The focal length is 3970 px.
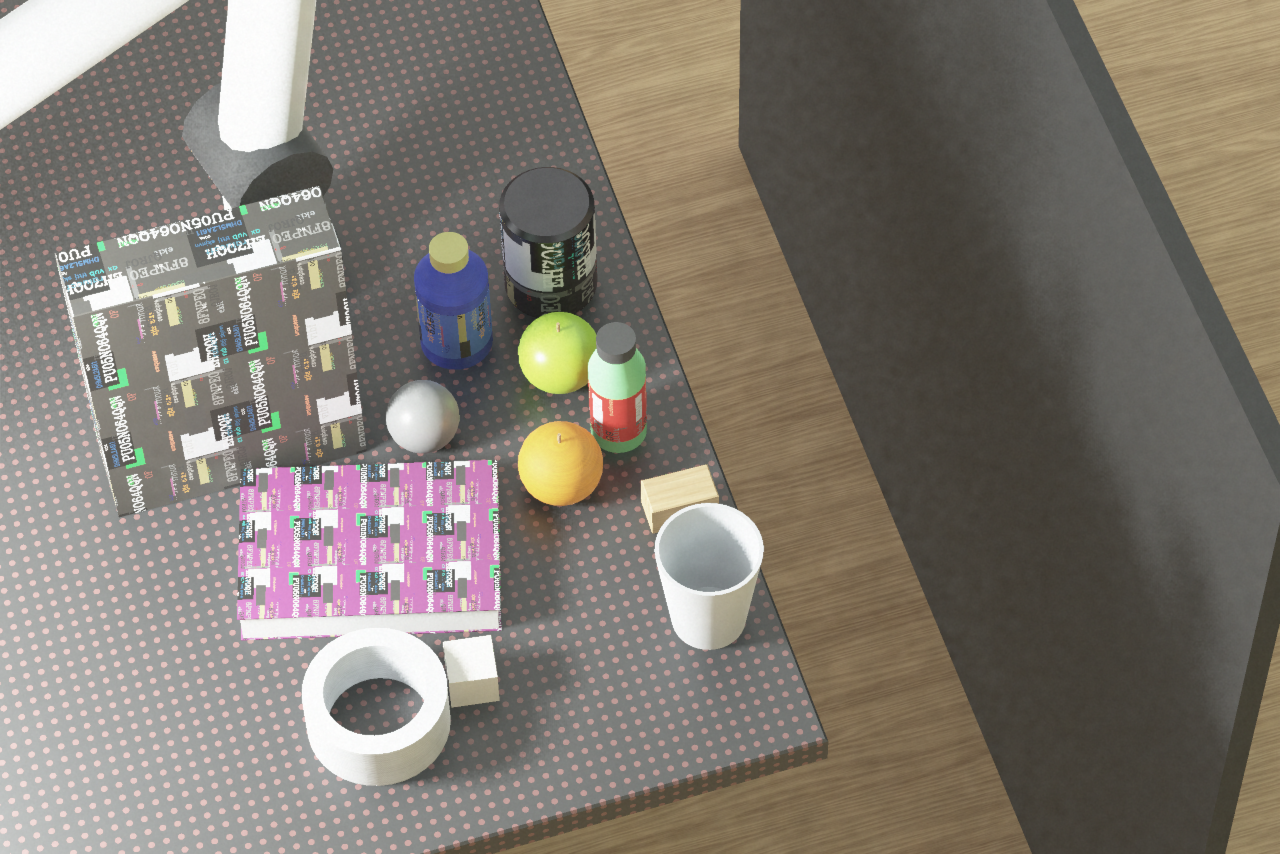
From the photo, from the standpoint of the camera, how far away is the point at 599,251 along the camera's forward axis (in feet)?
10.455

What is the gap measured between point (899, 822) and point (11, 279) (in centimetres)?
117.5

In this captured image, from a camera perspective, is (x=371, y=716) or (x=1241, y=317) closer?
(x=371, y=716)

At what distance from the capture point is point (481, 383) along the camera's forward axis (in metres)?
3.117

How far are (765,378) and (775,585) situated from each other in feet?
0.842

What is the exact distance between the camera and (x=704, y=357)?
4.228 metres

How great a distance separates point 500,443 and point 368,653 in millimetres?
232

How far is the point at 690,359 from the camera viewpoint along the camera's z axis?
166.42 inches

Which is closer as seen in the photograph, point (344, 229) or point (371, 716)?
point (371, 716)

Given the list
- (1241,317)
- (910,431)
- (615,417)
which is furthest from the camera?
(1241,317)

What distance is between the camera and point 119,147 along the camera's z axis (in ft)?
10.666

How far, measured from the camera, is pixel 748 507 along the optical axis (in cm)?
412.3

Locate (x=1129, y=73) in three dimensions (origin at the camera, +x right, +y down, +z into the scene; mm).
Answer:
(546, -394, 4433)

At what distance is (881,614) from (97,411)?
1308 millimetres

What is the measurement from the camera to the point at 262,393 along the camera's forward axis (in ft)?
9.766

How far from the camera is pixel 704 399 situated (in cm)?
419.9

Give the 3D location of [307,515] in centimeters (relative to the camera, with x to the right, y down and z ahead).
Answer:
(-25.2, 6.7, 301.5)
